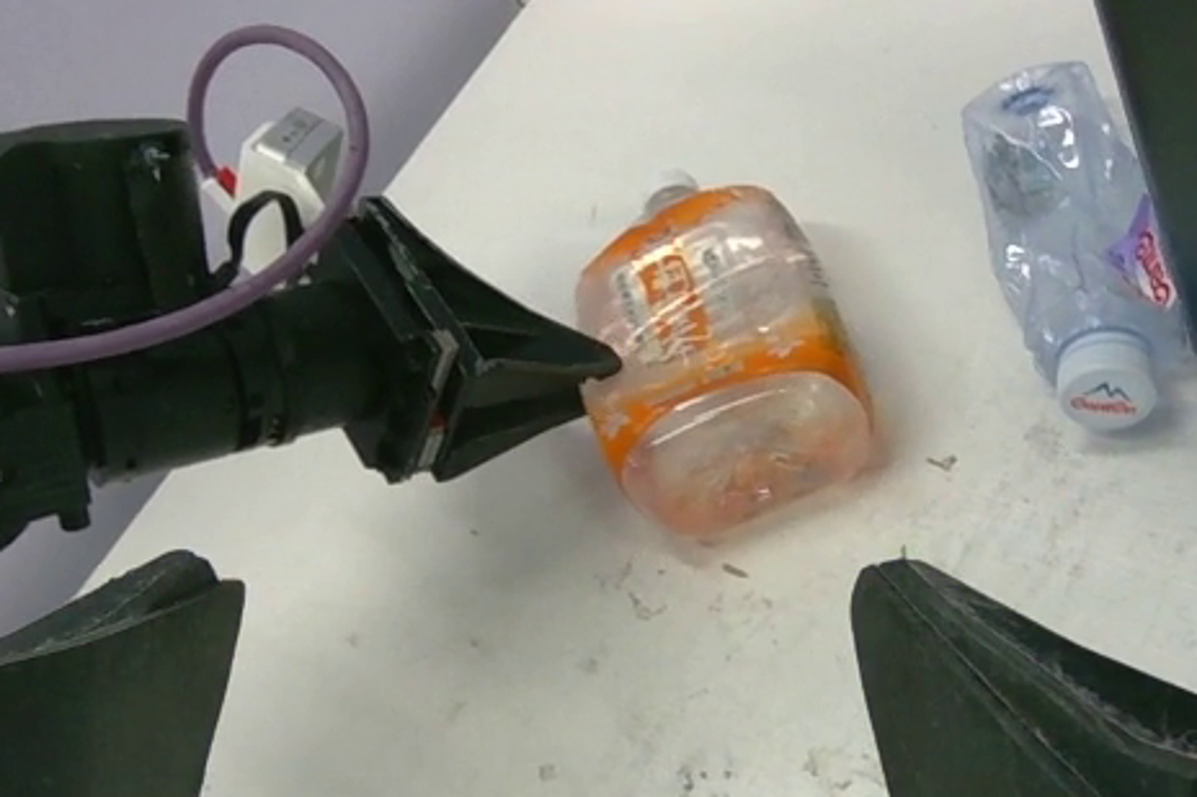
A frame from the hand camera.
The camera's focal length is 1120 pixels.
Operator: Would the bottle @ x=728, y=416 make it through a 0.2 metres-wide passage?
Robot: Yes
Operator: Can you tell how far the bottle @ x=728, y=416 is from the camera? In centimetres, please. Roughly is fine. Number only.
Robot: 42
